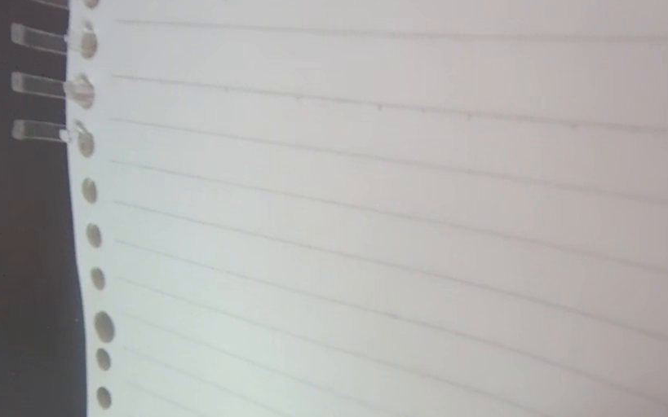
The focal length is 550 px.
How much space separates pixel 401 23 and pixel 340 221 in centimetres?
3.0

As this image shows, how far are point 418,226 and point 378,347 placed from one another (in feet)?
0.07

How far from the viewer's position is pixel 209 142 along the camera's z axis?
10.9 cm

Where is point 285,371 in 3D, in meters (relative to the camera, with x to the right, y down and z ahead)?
(-0.009, 0.029, 0.104)

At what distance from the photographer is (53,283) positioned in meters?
0.14

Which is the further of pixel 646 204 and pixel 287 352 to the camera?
pixel 287 352

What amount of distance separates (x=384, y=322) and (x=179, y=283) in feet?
0.15

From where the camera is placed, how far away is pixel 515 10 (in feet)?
0.25

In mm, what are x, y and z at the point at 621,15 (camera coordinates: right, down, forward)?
(37, -23, 70)

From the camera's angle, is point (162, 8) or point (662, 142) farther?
point (162, 8)

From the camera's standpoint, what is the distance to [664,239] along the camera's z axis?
68 mm

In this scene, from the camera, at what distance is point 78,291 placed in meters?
0.13

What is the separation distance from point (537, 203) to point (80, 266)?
102mm

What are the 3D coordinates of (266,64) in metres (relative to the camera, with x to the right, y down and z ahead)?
(-0.010, -0.022, 0.101)

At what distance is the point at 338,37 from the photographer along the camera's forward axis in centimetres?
9.3

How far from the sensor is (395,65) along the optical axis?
0.09m

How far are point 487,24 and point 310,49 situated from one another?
0.03 metres

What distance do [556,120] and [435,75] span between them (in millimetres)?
19

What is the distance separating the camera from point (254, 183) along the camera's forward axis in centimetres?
10.4

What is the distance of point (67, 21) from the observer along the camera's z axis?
0.414 feet
